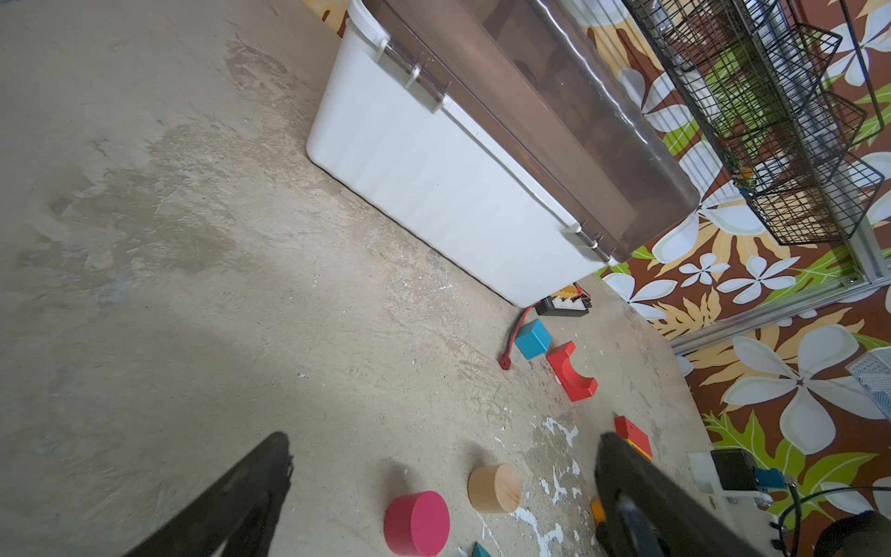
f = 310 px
Horizontal move in the image needed to bring the red block @ (580, 385) to the pink cylinder @ (416, 521): left.
toward the teal block @ (533, 337), the camera-relative depth direction for the tan cylinder @ (493, 484): farther
Looking at the tan cylinder @ (493, 484), you'd find the gripper off to the left in this shot.
